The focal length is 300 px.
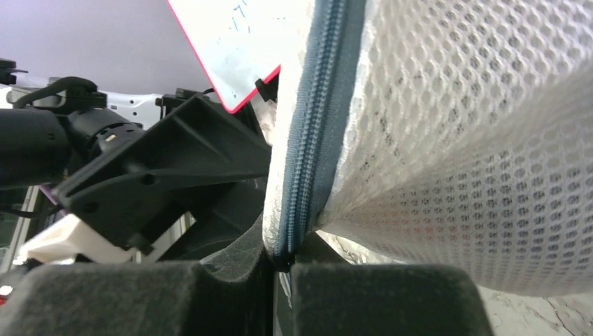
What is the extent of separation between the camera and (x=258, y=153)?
183 millimetres

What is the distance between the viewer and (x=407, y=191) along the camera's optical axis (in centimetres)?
10.5

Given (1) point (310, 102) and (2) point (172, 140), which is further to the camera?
(2) point (172, 140)

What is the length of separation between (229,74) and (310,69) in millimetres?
428

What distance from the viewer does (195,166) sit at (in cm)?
18.0

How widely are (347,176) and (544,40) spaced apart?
2.43 inches

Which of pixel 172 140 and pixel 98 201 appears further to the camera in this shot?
pixel 172 140

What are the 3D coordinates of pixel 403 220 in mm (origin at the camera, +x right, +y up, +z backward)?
(40, -19, -115)

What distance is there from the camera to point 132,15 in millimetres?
643

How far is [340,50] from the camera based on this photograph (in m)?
0.070

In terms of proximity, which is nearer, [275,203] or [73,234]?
[275,203]

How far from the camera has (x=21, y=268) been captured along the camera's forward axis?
0.178m

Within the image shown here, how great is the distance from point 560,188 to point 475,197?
0.080 feet

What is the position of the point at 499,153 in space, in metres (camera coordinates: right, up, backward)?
(0.063, 0.005, -0.094)

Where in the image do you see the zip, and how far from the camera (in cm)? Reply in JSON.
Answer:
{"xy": [304, 140], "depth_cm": 7.6}

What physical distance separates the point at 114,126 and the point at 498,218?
0.858 feet

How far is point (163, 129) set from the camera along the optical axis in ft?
0.616

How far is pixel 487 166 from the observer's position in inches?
3.80
